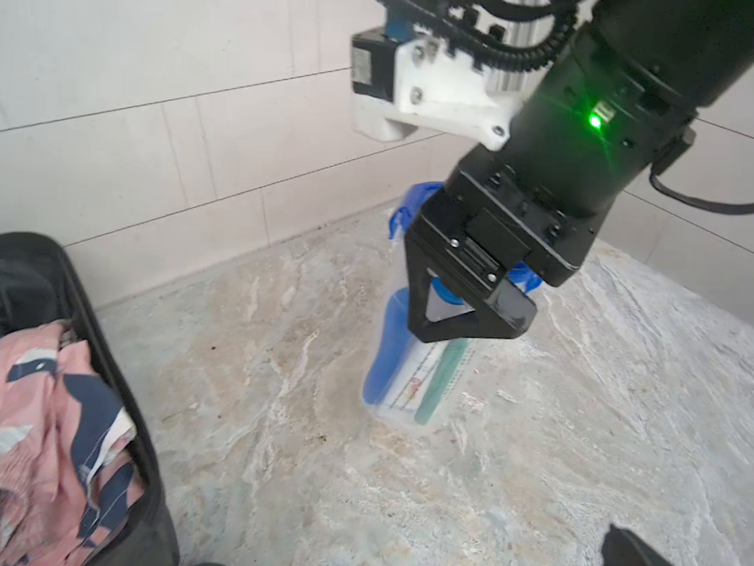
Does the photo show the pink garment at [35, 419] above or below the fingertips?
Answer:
Above.
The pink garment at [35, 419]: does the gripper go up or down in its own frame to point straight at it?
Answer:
Down.
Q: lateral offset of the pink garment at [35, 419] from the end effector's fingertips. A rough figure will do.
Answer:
0.23 m to the left.
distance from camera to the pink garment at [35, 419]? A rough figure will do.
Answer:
0.31 m.
